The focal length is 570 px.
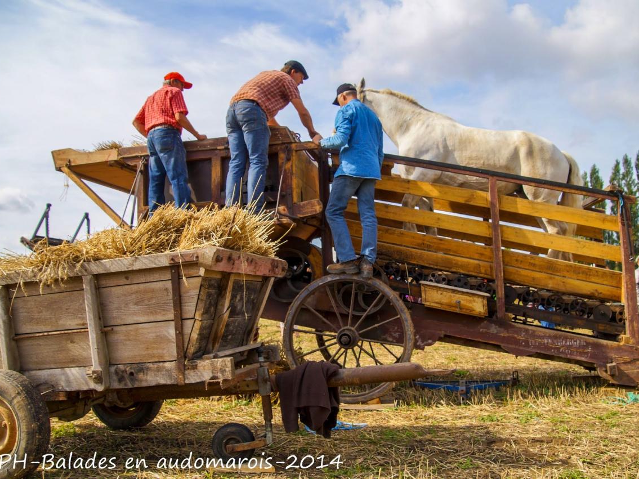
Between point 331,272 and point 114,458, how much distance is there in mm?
2412

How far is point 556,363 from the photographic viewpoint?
26.6 feet

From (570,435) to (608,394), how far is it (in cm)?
168

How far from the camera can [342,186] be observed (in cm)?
543

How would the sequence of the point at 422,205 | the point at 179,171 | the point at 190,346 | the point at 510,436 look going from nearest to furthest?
1. the point at 190,346
2. the point at 510,436
3. the point at 179,171
4. the point at 422,205

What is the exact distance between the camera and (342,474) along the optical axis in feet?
11.6

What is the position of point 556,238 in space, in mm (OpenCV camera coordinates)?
(2420, -6, 5781)

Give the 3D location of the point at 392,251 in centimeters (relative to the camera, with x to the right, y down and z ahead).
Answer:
(76, 13, 594)

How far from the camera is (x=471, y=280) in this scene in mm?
5857

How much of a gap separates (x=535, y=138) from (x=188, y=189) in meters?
5.07

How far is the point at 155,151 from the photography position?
5805mm

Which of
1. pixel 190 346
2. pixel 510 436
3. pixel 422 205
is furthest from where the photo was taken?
pixel 422 205

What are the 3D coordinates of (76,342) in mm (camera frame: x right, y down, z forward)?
(-1517, 643, 3610)

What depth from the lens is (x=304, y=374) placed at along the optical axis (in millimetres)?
3503

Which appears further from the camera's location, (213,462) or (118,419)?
(118,419)

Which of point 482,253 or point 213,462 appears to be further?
point 482,253

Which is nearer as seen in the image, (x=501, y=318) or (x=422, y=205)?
(x=501, y=318)

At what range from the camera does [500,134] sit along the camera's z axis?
8202 mm

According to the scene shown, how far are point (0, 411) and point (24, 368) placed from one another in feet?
1.12

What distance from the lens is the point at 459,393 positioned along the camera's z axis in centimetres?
565

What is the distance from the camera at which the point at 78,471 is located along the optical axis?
3.71 meters

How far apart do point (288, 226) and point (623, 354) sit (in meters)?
3.51

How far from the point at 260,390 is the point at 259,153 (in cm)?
253
